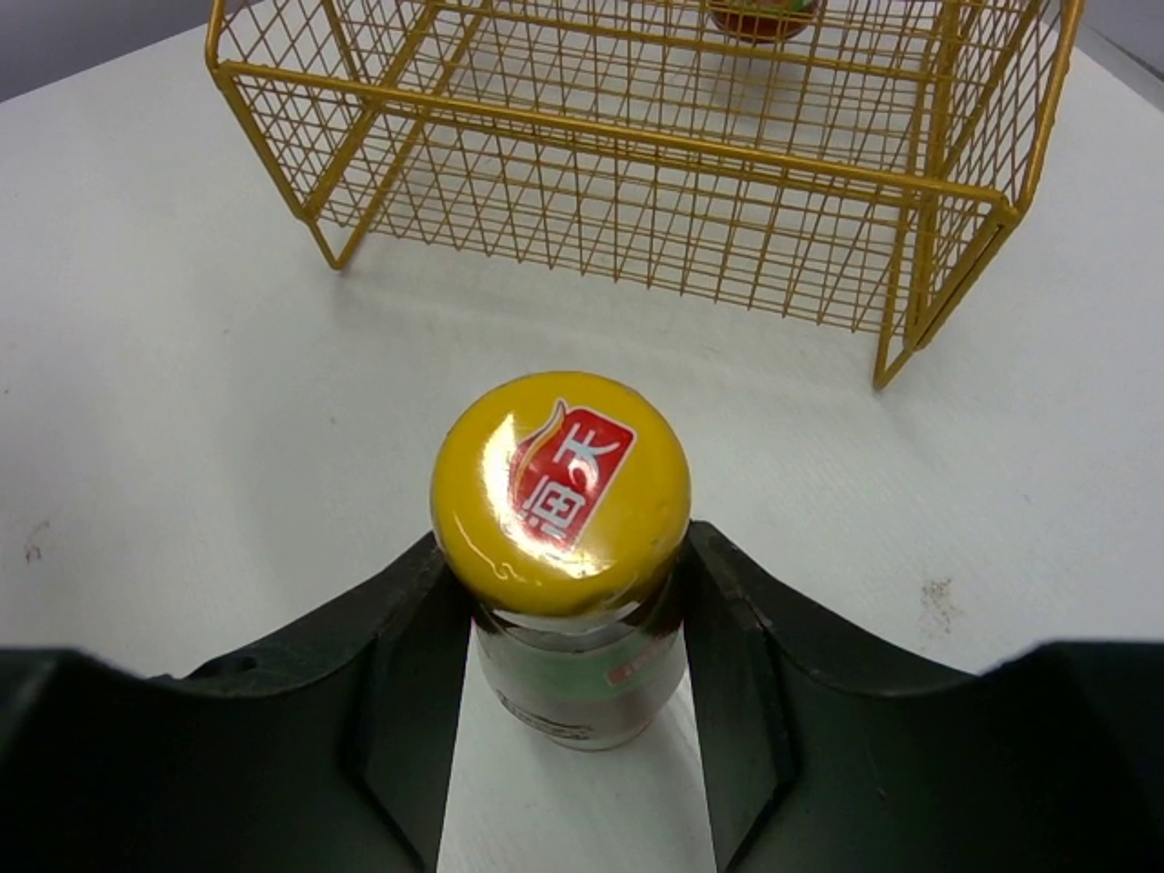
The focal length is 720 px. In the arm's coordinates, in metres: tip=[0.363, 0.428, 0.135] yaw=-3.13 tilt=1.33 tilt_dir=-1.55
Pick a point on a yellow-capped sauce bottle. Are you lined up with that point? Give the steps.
Yellow-capped sauce bottle: pixel (559, 473)
Going straight down, the gripper lands at: (575, 533)
Error right in the picture ≈ 0.000 m
Error up in the picture ≈ -0.009 m (as if seen from straight overhead; perspective puts the point's pixel above the landing spot)
Picture right, in the arm's axes = (cos(yaw), sin(yaw)) = (cos(-3.13), sin(-3.13)) = (-1.000, -0.012)
Picture up, in the arm's axes = (-sin(yaw), cos(yaw)) = (0.012, -1.000)
Move = error right × picture right + error up × picture up = 0.000 × (-1.000, -0.012) + (-0.009) × (0.012, -1.000) = (0.000, 0.009) m
Goal = tip + move = (0.363, 0.428) + (0.000, 0.009) = (0.363, 0.437) m
Length of the move = √(0.000² + 0.009²) = 0.009 m
Lined up (within 0.02 m)? 0.009 < 0.02, so yes
